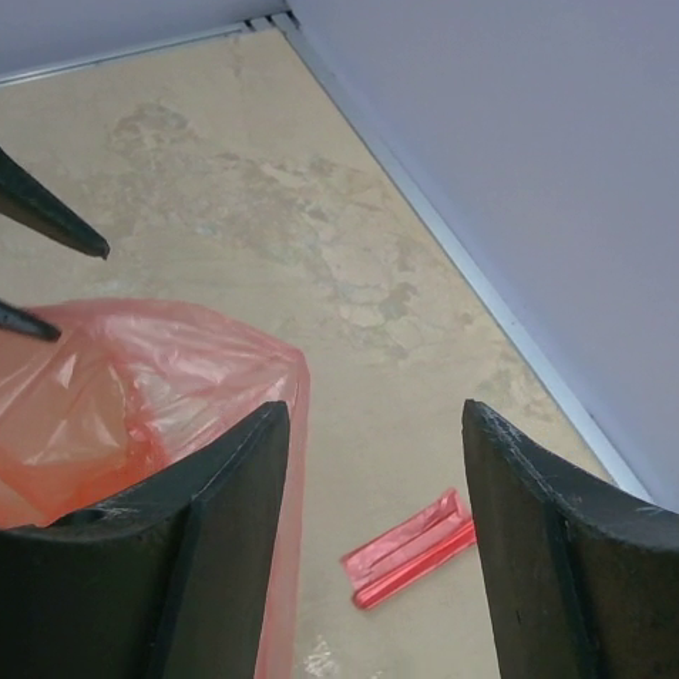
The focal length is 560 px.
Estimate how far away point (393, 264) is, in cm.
56.3
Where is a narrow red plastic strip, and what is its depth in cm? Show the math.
Location: (423, 543)
Edges: (393, 528), (423, 575)
Apparent span = √((423 − 393)² + (575 − 528)²) = 56 px
True span ≈ 4.2 cm
Depth = focal length × true span ÷ apparent span = 560 × 4.2 ÷ 56 = 42.0 cm
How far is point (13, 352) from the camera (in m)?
0.186
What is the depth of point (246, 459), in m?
0.103
